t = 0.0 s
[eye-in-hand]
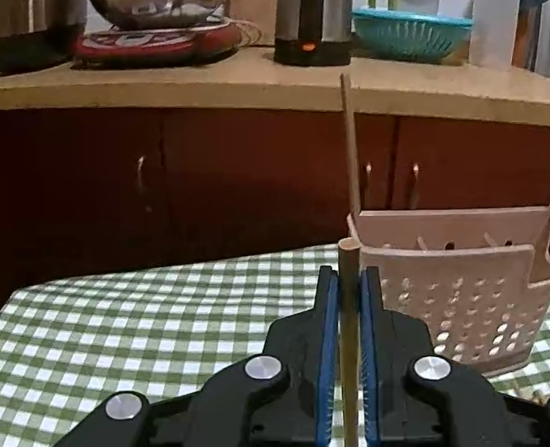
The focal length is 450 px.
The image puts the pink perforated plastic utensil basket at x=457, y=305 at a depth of 31.7 cm.
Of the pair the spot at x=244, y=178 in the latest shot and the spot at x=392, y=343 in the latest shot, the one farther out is the spot at x=244, y=178 in the latest shot.
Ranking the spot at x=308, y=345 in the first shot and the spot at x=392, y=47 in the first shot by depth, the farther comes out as the spot at x=392, y=47 in the first shot.
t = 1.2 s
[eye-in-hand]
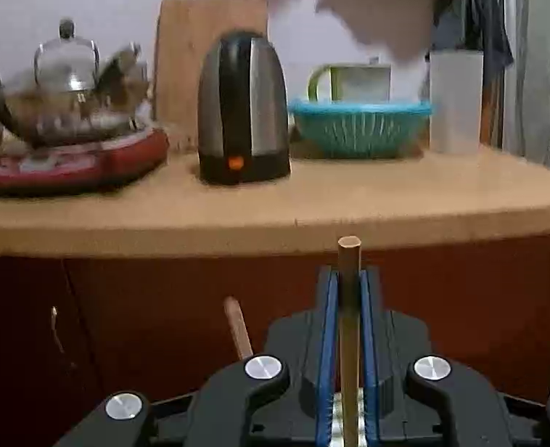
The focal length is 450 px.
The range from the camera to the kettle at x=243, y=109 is 62.1 cm.
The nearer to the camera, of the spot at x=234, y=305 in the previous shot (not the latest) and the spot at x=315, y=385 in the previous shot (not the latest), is the spot at x=315, y=385 in the previous shot (not the latest).
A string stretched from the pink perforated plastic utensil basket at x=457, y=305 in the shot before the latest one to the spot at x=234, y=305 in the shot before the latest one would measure 24.3 cm.
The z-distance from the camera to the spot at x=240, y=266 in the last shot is 53.5 cm.
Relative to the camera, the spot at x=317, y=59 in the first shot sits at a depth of 74.1 cm.
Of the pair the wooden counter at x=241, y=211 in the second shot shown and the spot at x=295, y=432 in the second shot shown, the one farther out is the wooden counter at x=241, y=211 in the second shot shown.
